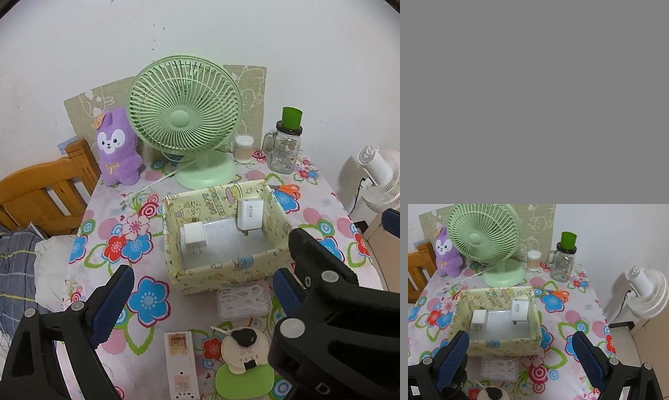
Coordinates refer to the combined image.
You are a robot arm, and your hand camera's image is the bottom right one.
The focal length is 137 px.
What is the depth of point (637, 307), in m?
0.511
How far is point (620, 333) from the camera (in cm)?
109.3
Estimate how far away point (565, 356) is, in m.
0.317
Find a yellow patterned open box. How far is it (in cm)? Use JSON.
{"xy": [499, 345], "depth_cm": 25.2}
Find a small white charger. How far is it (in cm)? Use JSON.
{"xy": [479, 317], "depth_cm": 36.7}
